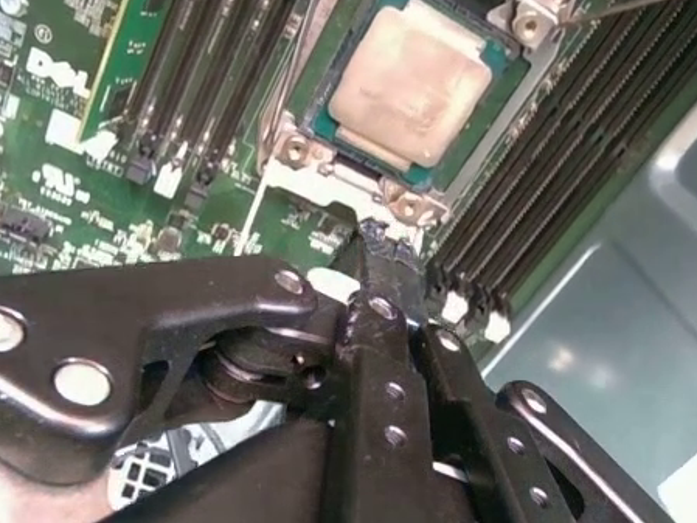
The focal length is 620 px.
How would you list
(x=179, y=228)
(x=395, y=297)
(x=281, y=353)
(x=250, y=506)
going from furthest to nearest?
(x=179, y=228) → (x=395, y=297) → (x=281, y=353) → (x=250, y=506)

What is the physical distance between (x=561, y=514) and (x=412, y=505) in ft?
0.085

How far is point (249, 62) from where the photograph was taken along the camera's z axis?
202 millimetres

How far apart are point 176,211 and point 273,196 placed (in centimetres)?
3.7

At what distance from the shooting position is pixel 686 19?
20.1cm

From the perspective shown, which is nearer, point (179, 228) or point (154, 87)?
point (154, 87)

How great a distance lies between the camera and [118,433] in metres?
0.066

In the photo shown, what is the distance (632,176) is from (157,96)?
0.560 feet

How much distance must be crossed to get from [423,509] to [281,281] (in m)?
0.054

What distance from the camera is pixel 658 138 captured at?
22.2cm

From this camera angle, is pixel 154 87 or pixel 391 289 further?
pixel 154 87

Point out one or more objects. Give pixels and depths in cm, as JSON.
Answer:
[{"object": "cpu", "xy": [418, 76], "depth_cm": 20.1}]

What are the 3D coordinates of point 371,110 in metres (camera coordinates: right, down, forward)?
(0.007, -0.049, 0.205)

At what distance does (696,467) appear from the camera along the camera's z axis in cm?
15.8

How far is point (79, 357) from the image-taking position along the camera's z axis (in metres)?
0.070

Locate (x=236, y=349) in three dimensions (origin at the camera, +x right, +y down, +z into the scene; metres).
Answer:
(-0.019, 0.015, 0.106)

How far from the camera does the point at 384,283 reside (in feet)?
0.456

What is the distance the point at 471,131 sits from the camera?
22.0cm
